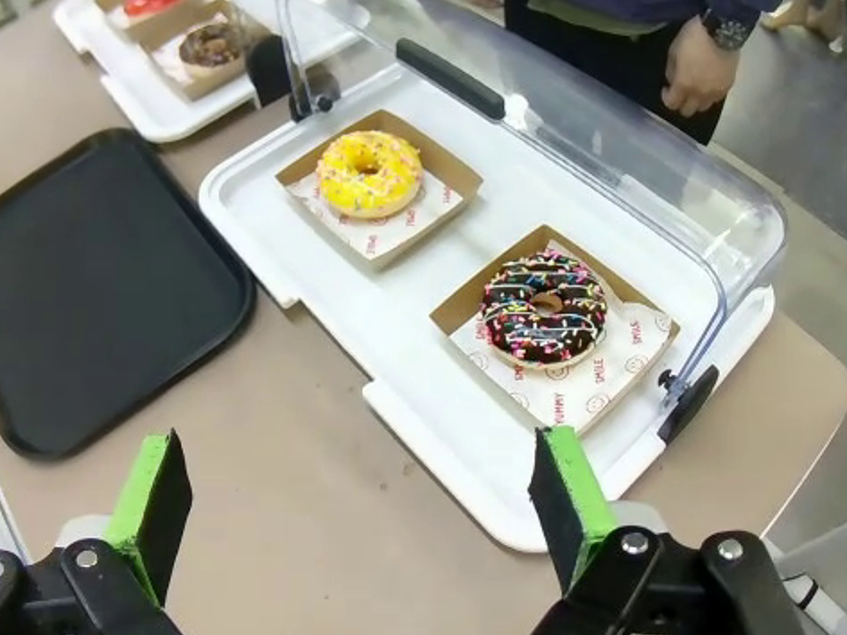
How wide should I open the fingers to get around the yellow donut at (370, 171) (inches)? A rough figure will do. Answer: The physical width of the yellow donut at (370, 171) comes out to 4 inches.
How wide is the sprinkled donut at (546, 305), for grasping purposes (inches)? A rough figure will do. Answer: The sprinkled donut at (546, 305) has a width of 4 inches.
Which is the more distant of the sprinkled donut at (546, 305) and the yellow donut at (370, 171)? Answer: Depth comparison of the sprinkled donut at (546, 305) and the yellow donut at (370, 171): the farther is the yellow donut.
